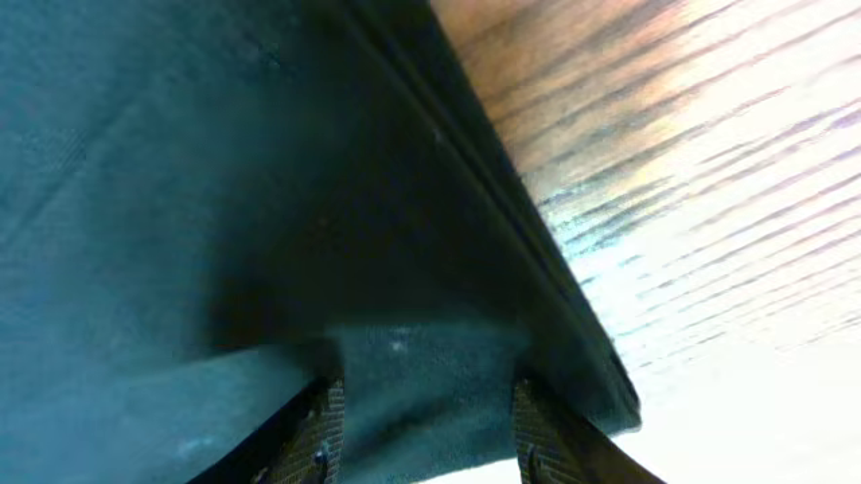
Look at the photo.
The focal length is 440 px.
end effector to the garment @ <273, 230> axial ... 0.6 cm
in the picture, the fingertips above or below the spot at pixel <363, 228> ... below
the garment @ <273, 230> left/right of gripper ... left
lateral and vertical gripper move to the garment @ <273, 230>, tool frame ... 3.0 cm to the left and 3.8 cm up
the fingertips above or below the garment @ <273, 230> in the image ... below
